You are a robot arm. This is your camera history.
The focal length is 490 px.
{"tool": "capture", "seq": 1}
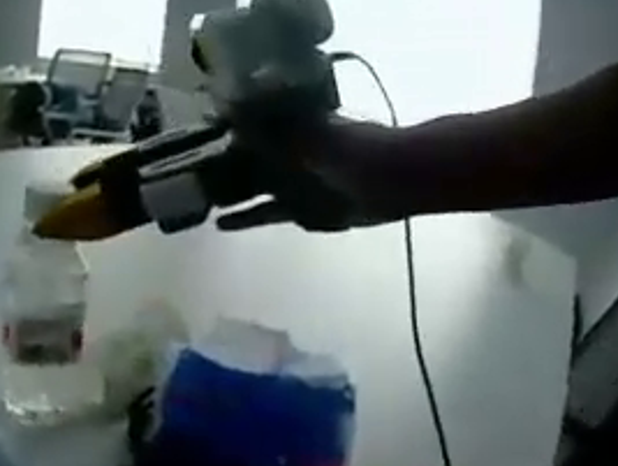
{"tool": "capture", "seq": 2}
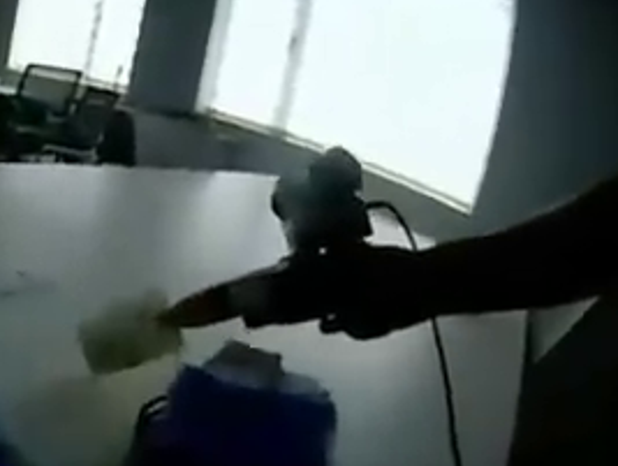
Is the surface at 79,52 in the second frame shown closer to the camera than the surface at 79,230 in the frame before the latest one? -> No
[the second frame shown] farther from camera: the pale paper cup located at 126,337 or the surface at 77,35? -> surface at 77,35
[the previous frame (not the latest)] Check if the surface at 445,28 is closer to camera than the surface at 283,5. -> No
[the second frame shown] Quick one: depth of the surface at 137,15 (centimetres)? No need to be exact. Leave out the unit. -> 293
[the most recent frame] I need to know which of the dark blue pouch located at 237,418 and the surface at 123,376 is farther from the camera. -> surface at 123,376
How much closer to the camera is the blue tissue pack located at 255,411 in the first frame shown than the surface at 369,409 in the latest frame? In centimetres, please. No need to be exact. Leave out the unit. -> 18
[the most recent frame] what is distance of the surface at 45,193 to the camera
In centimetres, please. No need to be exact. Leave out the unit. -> 76
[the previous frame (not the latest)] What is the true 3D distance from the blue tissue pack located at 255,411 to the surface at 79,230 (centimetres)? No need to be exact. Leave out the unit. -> 16
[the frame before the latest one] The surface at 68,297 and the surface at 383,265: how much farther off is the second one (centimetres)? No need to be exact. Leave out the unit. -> 42
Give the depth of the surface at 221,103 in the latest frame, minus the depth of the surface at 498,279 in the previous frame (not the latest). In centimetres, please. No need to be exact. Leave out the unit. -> 192
